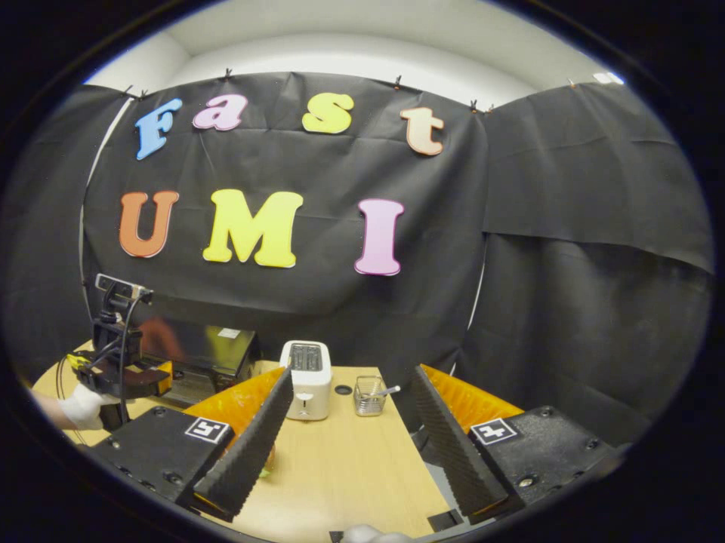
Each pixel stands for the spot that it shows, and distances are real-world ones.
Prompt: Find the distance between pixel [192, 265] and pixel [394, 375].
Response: Approximately 94.4cm

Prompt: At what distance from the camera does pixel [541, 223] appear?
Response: Approximately 64.2cm

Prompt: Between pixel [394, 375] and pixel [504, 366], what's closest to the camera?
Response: Pixel [504, 366]

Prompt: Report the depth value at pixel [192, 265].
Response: Approximately 74.1cm

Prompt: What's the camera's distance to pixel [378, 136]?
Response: Approximately 83.0cm

